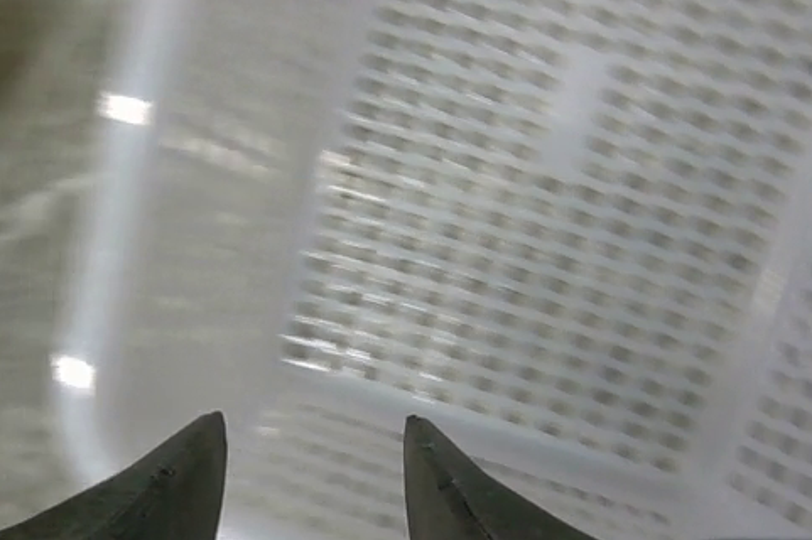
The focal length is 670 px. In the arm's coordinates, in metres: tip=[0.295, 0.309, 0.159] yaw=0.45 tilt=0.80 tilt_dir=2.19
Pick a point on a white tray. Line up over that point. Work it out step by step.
White tray: pixel (542, 203)
Going straight down, the gripper lands at: (383, 365)
Error right in the image ≈ 0.065 m
Error up in the image ≈ 0.068 m
Image right, in the arm's axes = (cos(yaw), sin(yaw)) = (cos(0.45), sin(0.45)) = (0.900, 0.435)
Image up, in the arm's axes = (-sin(yaw), cos(yaw)) = (-0.435, 0.900)
Move = error right × image right + error up × image up = 0.065 × (0.900, 0.435) + 0.068 × (-0.435, 0.900) = (0.029, 0.089) m
New position = tip + move = (0.295, 0.309) + (0.029, 0.089) = (0.324, 0.398) m
Distance to move = √(0.029² + 0.089²) = 0.094 m
Lined up before moving (within 0.02 m)? 0.094 ≥ 0.02, so no
